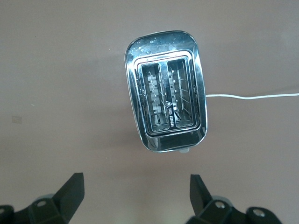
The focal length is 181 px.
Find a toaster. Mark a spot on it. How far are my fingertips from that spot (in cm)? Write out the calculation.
Where the fingertips would meet: pixel (138, 178), depth ≈ 16.4 cm
Toaster: pixel (166, 92), depth ≈ 37.5 cm
Forward = object depth - fingertip depth = 37.5 - 16.4 = 21.1 cm
Right of the fingertips ≈ 4.3 cm
Down from the fingertips ≈ -10.0 cm
Distance = sqrt(forward^2 + right^2 + down^2) = sqrt(21.1^2 + 4.3^2 + (-10.0)^2) = 23.7 cm
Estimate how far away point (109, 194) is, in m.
0.619
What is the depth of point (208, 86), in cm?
55.4
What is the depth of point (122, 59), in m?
0.534
